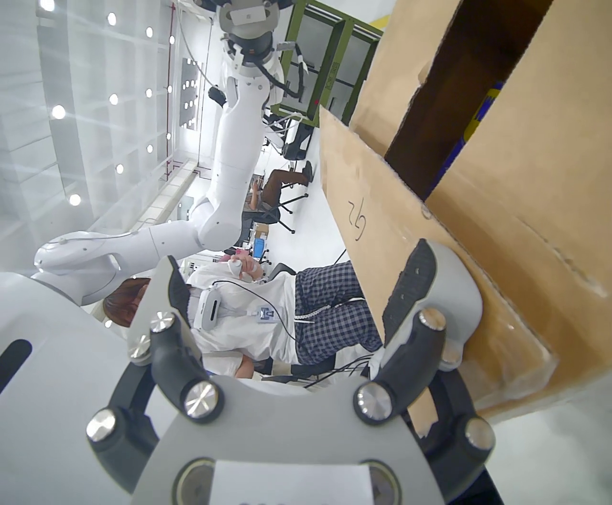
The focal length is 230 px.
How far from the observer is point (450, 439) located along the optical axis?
2.34 inches

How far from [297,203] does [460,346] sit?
10.496 feet

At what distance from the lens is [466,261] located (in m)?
0.085

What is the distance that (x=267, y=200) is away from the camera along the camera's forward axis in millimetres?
2834

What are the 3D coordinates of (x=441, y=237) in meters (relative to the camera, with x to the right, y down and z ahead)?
(0.064, -0.004, 0.098)

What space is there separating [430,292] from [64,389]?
390 millimetres

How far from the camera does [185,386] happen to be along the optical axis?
0.199 feet

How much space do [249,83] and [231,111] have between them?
0.052 metres

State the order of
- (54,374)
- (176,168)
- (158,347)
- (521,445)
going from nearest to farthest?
1. (158,347)
2. (521,445)
3. (54,374)
4. (176,168)

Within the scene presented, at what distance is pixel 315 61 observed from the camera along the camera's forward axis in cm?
155.9

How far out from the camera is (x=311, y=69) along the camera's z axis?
1628 mm

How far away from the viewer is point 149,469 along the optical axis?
1.77 inches

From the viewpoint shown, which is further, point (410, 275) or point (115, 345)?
point (115, 345)

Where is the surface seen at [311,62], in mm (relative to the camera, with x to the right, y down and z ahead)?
(110, -1307, 1563)

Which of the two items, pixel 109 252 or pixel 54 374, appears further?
pixel 109 252

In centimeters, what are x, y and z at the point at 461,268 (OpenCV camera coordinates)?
(6.0, 0.8, 8.0)

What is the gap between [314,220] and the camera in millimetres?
2527

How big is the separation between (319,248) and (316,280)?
52.52 inches

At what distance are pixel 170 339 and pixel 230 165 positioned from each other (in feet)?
1.300

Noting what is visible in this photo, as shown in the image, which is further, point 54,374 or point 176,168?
point 176,168

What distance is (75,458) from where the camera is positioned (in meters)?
0.211

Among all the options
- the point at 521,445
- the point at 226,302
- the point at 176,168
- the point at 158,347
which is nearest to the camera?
the point at 158,347

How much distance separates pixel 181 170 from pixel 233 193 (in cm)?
663.8
